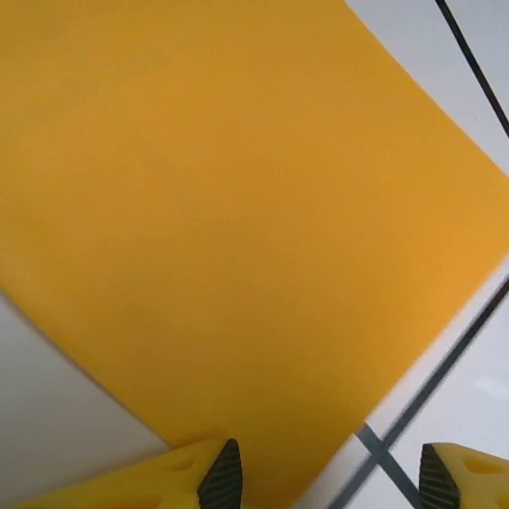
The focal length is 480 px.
Approach-axis distance from fingertips to the orange-yellow sheet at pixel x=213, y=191, please. Report lengths in m. No need to be exact. Format: JSON Answer: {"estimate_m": 0.03}
What left-right and up-down translation of the end effector aligns it with the orange-yellow sheet, leaving depth alone? Report lengths in m. No need to be exact. Format: JSON Positive means right and down. Answer: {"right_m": -0.02, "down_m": -0.05}
